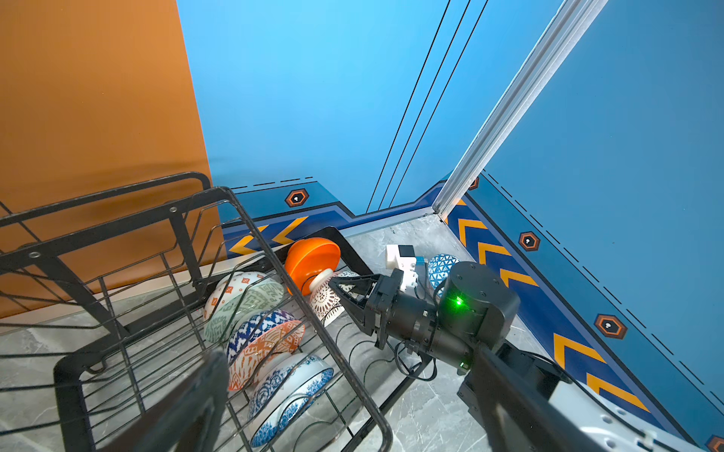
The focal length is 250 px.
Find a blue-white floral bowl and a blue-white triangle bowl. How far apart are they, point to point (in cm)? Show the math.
Blue-white floral bowl: pixel (289, 391), depth: about 28.1 cm
Blue-white triangle bowl: pixel (440, 267), depth: about 56.2 cm
Gap across the image: about 27.6 cm
Depth gap = 56.2 - 28.1 = 28.1 cm
Straight-line distance = sqrt(gap across the image^2 + depth gap^2) = sqrt(27.6^2 + 28.1^2) = 39.4 cm
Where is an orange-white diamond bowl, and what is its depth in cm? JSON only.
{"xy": [235, 287], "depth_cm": 34.2}
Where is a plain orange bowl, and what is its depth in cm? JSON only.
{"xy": [313, 258], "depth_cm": 43.8}
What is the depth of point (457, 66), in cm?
43.3
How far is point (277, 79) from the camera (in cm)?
31.4
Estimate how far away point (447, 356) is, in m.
0.297
